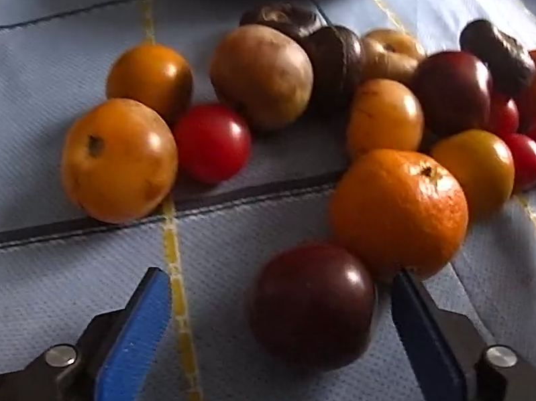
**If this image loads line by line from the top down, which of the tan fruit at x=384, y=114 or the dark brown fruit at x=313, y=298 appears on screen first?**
The tan fruit.

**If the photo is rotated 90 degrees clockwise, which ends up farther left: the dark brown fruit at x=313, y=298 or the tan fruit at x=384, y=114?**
The dark brown fruit.

